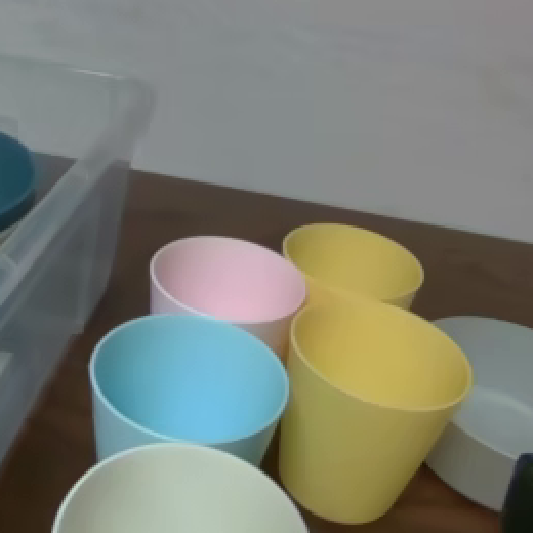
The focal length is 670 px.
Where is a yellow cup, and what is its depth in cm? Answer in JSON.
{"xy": [376, 363], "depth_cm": 32.2}
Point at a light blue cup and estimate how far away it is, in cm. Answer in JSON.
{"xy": [189, 376], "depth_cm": 29.5}
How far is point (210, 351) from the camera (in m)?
0.289
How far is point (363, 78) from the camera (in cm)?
55.1
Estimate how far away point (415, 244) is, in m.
0.565
